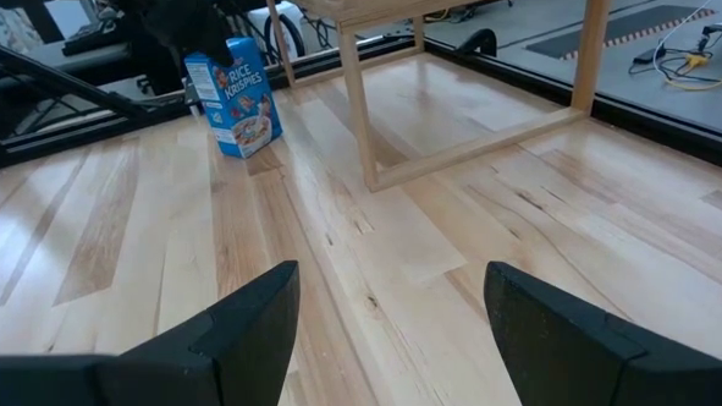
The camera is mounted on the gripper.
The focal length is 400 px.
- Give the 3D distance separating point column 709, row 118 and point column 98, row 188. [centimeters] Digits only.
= 284.1
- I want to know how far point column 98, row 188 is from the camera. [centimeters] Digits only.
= 49.2
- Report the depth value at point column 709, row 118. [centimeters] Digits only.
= 218.1
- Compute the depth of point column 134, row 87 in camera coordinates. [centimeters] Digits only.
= 101.6
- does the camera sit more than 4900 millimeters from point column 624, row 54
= No.
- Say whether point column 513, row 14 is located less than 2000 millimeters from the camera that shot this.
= No.
